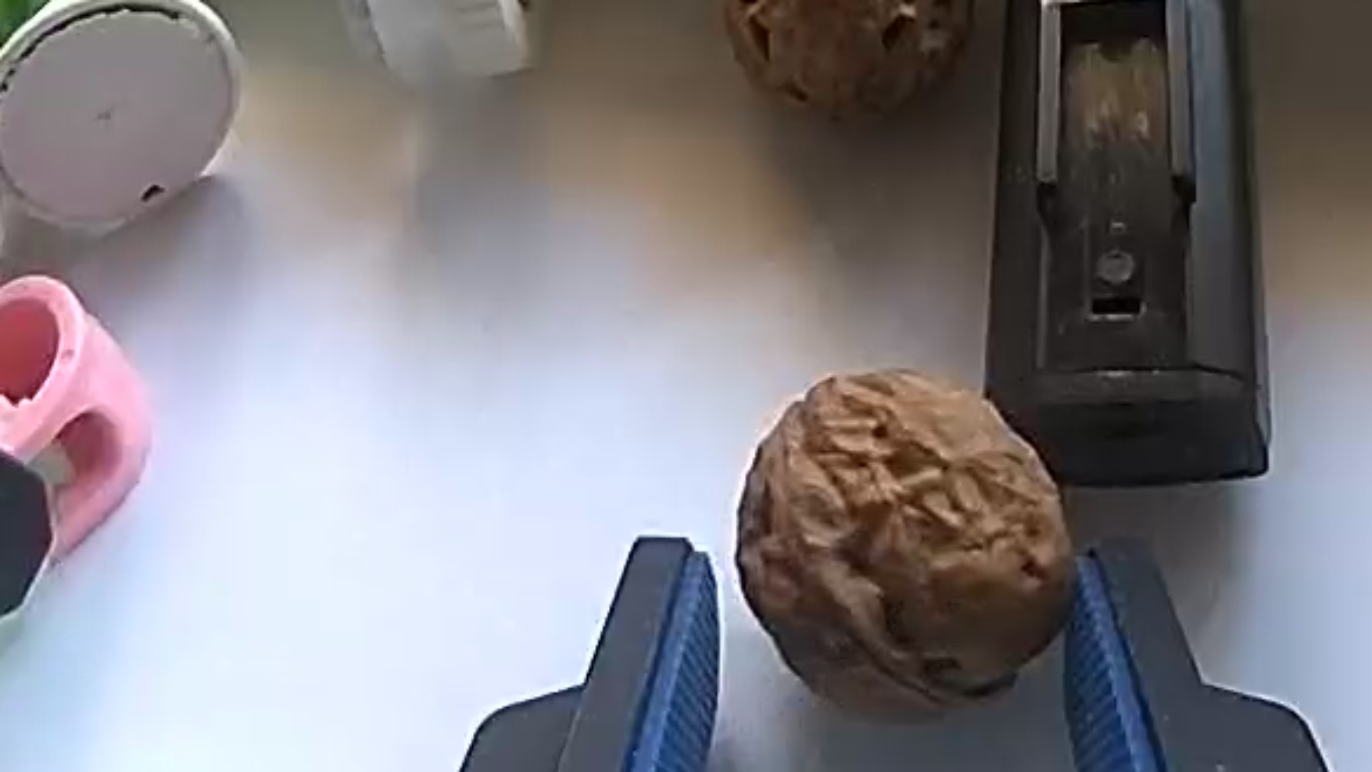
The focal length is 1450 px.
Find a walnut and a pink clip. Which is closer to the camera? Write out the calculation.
Walnut: at (906, 536), depth: about 11.1 cm
Pink clip: at (34, 367), depth: about 13.8 cm
Compare the depths: 11.1 < 13.8
Closer: walnut
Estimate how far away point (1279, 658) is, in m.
0.126
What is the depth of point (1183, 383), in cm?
12.2
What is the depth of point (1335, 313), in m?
0.146
